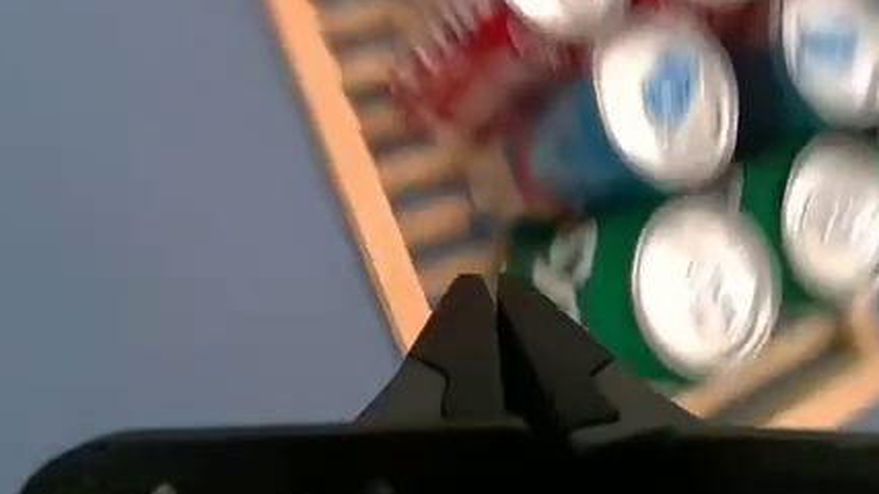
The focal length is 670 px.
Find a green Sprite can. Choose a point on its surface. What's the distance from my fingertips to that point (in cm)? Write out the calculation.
Where the fingertips would meet: at (493, 304), depth ≈ 10.9 cm
Green Sprite can: at (820, 188), depth ≈ 22.2 cm
Forward = object depth - fingertip depth = 22.2 - 10.9 = 11.3 cm
Right of the fingertips ≈ 12.1 cm
Down from the fingertips ≈ -1.9 cm
Straight-line distance = √(forward² + right² + down²) = √(11.3² + 12.1² + (-1.9)²) = 16.7 cm
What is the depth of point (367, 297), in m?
0.301
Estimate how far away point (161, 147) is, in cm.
29.3
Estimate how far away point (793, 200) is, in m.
0.219
